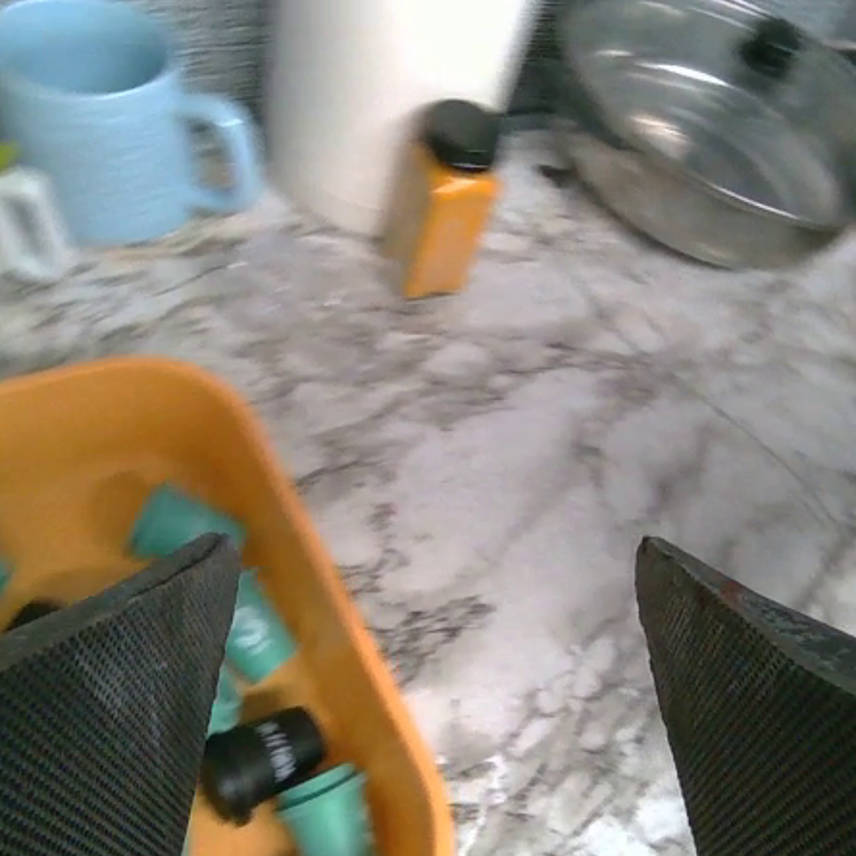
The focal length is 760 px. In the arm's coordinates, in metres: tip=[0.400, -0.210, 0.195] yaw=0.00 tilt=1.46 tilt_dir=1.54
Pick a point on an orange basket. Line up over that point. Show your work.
Orange basket: pixel (47, 462)
Spot straight below the gripper: (313, 737)
Gap right in the picture ≈ -0.122 m
Gap up in the picture ≈ 0.108 m
Picture right, in the arm's axes = (cos(yaw), sin(yaw)) = (cos(0.00), sin(0.00)) = (1.000, 0.000)
Picture up, in the arm's axes = (-sin(yaw), cos(yaw)) = (0.000, 1.000)
Move = gap right * picture right + gap up * picture up = -0.122 * (1.000, 0.000) + 0.108 * (0.000, 1.000) = (-0.122, 0.108) m
Target = tip + move = (0.400, -0.210) + (-0.122, 0.108) = (0.278, -0.102) m
Length of the move = sqrt((-0.122)^2 + 0.108^2) = 0.163 m
Lined up already (within 0.02 m)? 0.163 >= 0.02, so no
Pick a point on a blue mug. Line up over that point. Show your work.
Blue mug: pixel (93, 102)
Spot straight below the gripper: (313, 737)
Gap right in the picture ≈ -0.131 m
Gap up in the picture ≈ 0.256 m
Picture right, in the arm's axes = (cos(yaw), sin(yaw)) = (cos(0.00), sin(0.00)) = (1.000, 0.000)
Picture up, in the arm's axes = (-sin(yaw), cos(yaw)) = (0.000, 1.000)
Move = gap right * picture right + gap up * picture up = -0.131 * (1.000, 0.000) + 0.256 * (0.000, 1.000) = (-0.131, 0.256) m
Target = tip + move = (0.400, -0.210) + (-0.131, 0.256) = (0.269, 0.046) m
Length of the move = sqrt((-0.131)^2 + 0.256^2) = 0.288 m
Lined up already (within 0.02 m)? 0.288 >= 0.02, so no
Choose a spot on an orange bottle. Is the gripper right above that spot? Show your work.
Orange bottle: pixel (445, 197)
Spot straight below the gripper: (313, 737)
Gap right in the picture ≈ 0.038 m
Gap up in the picture ≈ 0.257 m
Picture right, in the arm's axes = (cos(yaw), sin(yaw)) = (cos(0.00), sin(0.00)) = (1.000, 0.000)
Picture up, in the arm's axes = (-sin(yaw), cos(yaw)) = (0.000, 1.000)
Move = gap right * picture right + gap up * picture up = 0.038 * (1.000, 0.000) + 0.257 * (0.000, 1.000) = (0.038, 0.257) m
Target = tip + move = (0.400, -0.210) + (0.038, 0.257) = (0.438, 0.047) m
Length of the move = sqrt(0.038^2 + 0.257^2) = 0.260 m
Lined up (within 0.02 m)? 0.260 >= 0.02, so no
